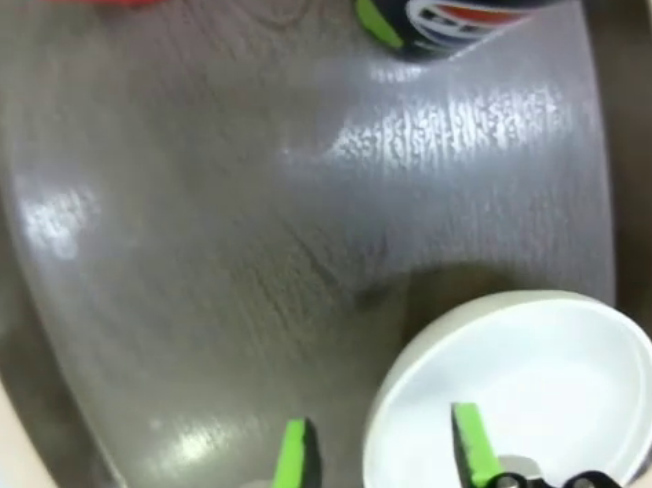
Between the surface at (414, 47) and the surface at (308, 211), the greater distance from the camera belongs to the surface at (308, 211).
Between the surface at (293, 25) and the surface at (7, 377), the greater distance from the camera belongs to the surface at (7, 377).
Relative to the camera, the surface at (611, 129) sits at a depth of 18 cm.
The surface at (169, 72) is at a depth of 17 cm.
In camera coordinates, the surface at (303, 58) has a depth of 17 cm.
